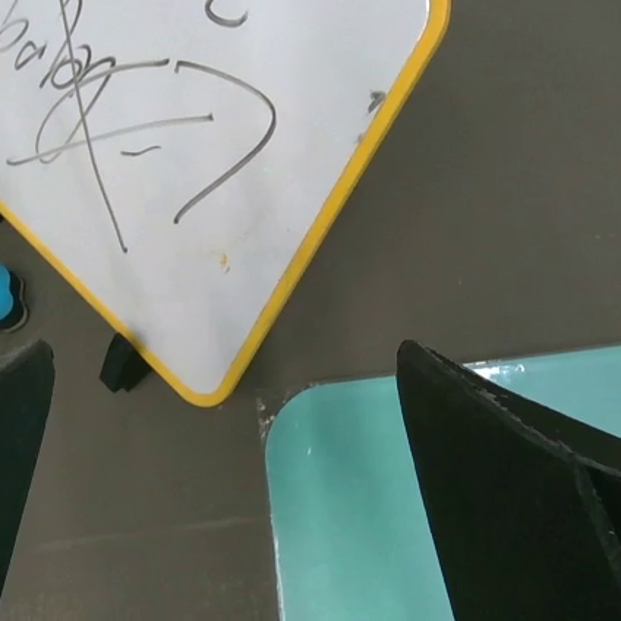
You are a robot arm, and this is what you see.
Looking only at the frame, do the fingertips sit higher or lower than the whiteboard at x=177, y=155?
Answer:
The fingertips are lower in the frame.
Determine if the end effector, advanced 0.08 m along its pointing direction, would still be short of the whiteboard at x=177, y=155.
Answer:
Yes.
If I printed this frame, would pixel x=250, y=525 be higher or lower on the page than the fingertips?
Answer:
In the frame, pixel x=250, y=525 appears lower than the fingertips.
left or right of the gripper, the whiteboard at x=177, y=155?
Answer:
Confirmed: left.
